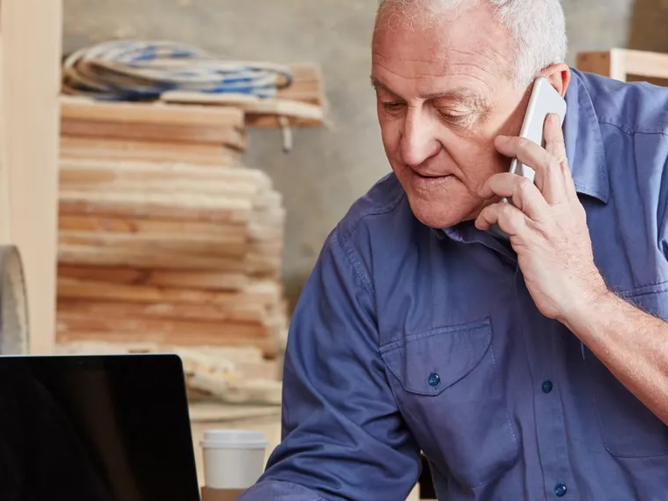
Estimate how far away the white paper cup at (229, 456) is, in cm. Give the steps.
Edge pixels: (203, 459), (266, 459)
True size ~ 11.3 cm
Apparent size = 266 - 203 = 63 px
Focal length ~ 1220 px
Distance from the camera = focal length * true size / apparent size = 1220 * 11.3 / 63 = 218.8 cm
